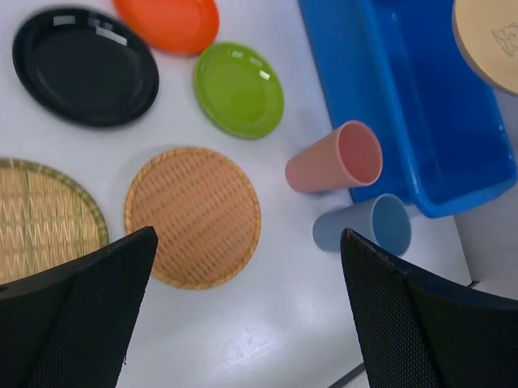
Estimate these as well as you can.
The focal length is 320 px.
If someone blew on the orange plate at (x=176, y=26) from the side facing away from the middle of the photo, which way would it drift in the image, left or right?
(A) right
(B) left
A
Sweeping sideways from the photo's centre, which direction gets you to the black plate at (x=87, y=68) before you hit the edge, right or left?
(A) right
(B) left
B
